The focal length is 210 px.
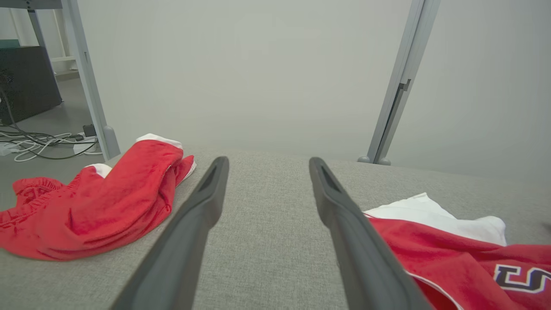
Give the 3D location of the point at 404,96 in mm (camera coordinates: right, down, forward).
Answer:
(383, -154, 615)

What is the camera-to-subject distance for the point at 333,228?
7.4 cm

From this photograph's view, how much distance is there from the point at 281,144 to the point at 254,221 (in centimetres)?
48.9

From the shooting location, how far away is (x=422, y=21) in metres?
0.529

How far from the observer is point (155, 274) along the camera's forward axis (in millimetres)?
54

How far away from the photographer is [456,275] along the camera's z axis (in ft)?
0.610

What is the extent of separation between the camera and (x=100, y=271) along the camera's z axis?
0.629 feet

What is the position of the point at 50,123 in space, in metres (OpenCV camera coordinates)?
(-1.423, -0.155, 1.265)

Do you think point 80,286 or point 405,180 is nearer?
point 80,286

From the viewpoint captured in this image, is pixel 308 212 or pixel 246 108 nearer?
pixel 308 212

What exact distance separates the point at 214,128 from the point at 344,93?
1.450ft

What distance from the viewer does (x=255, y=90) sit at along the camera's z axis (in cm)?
66.0

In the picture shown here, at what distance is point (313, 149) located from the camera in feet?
2.379

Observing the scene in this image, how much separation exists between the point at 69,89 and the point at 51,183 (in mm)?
2449

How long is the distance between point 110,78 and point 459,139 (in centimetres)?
116.3

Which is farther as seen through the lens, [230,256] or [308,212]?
[308,212]

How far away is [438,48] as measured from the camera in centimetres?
54.9
